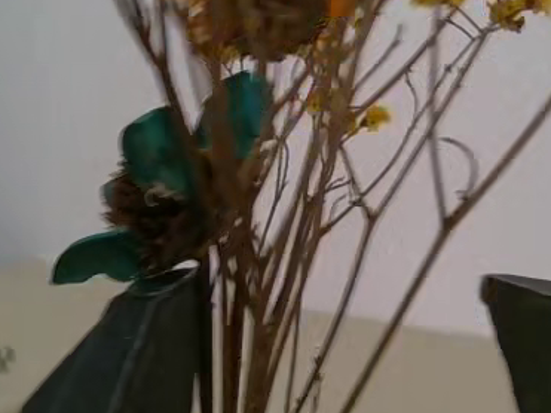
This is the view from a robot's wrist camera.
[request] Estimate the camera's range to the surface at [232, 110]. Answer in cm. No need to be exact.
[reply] Approximately 11 centimetres.
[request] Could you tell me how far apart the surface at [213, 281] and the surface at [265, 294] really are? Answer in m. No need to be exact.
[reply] roughly 0.01 metres
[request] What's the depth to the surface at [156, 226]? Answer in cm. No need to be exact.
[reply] Maybe 10 centimetres.
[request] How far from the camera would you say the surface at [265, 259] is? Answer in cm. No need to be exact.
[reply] Maybe 11 centimetres.
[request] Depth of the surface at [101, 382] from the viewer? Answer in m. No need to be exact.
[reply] I'd say 0.07 metres.
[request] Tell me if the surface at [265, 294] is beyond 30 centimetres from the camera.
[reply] Nope.
